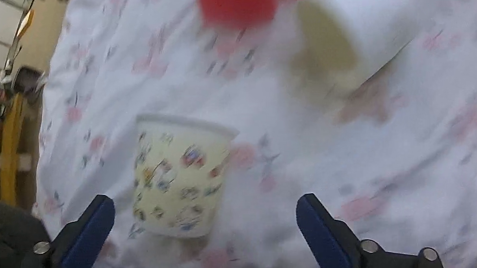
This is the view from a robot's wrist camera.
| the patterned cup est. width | 5.5cm |
